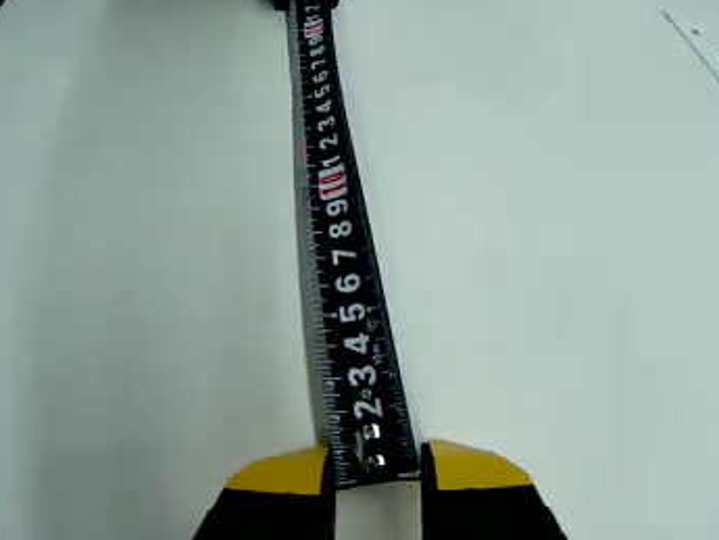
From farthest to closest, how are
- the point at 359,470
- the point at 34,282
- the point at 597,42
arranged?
the point at 597,42
the point at 34,282
the point at 359,470

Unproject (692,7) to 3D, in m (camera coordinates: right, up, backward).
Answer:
(0.342, 0.265, -0.296)

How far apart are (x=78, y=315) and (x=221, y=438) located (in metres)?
0.072

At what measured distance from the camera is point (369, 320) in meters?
0.137

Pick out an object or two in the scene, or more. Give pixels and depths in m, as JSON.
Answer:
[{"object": "blade", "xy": [338, 242], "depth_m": 0.150}]

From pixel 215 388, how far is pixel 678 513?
184 millimetres

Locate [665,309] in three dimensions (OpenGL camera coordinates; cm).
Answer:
(13.2, -2.0, -15.8)

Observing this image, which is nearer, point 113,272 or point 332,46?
point 113,272

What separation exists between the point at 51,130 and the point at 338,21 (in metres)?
0.165

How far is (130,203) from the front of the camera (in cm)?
16.2

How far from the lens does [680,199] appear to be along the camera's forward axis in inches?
7.22

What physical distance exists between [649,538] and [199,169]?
234 millimetres

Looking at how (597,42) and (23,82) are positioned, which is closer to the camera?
(23,82)

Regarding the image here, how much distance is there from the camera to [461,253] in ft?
0.533

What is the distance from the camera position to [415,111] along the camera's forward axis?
0.624ft

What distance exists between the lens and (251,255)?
0.157 m

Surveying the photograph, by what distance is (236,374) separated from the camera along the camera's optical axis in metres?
0.140

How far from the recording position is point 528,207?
17.3 centimetres
